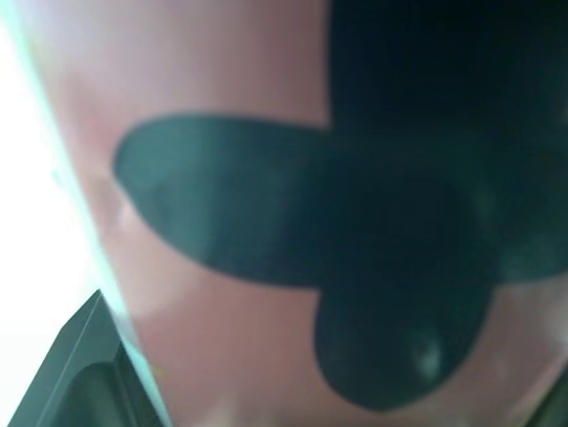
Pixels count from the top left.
Prompt: I'd like the distance from the camera to pixel (256, 204). Answer in mm.
Response: 58 millimeters

Prompt: I'd like the distance from the camera to pixel (400, 404). Answer in mm.
Response: 78 millimeters

Prompt: I'd like the distance from the camera to the tube at (279, 228). Answer in mm.
Response: 60 millimeters

Prompt: I'd like the distance from the camera to pixel (281, 315). Answer in mm.
Response: 67 millimeters

Prompt: I'd like the distance from the camera to pixel (250, 259). Answer in mm.
Response: 63 millimeters

Prompt: I'd like the distance from the camera to pixel (50, 369). Answer in mm.
Response: 64 millimeters

Prompt: Tell me the distance between the tube at (279, 228) and pixel (96, 370). Answer in mm.
Response: 40 millimeters

